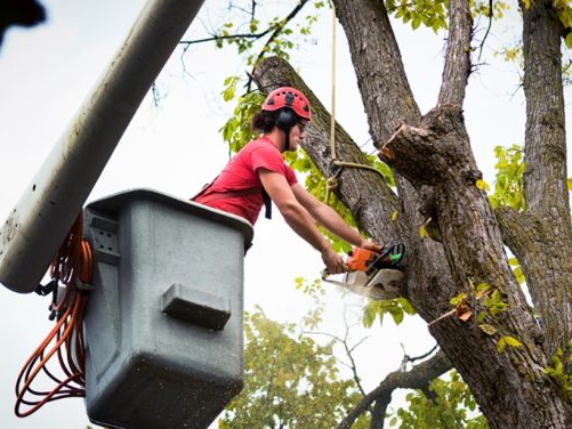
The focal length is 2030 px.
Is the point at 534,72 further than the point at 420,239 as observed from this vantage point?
Yes

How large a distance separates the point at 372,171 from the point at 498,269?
6.97 feet

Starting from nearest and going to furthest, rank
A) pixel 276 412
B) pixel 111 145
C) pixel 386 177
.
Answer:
pixel 111 145 < pixel 386 177 < pixel 276 412

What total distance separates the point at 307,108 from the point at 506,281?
2.42 meters

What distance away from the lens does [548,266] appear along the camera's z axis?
1012 centimetres

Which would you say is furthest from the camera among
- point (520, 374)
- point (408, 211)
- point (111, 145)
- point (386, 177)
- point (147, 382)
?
point (386, 177)

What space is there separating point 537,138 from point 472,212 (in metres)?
3.30

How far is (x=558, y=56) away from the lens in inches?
474

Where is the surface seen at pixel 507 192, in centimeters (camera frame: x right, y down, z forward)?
(170, -17, 1562)

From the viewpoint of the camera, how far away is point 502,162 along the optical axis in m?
16.4

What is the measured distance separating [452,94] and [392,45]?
4.18 feet

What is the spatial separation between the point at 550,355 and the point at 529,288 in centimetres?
181

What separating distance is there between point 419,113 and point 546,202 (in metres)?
1.32

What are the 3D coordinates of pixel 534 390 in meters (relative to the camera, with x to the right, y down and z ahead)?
(0.96, 0.68, 7.82)

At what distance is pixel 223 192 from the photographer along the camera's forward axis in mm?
9180

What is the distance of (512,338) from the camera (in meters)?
7.90

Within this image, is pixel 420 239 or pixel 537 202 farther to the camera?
pixel 537 202

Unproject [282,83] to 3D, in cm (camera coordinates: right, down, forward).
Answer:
(-2, -74, 1143)

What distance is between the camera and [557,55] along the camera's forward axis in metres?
12.1

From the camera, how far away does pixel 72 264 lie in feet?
22.4

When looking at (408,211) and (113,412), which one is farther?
(408,211)

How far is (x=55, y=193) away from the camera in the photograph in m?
5.10

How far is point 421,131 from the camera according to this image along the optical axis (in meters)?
8.16
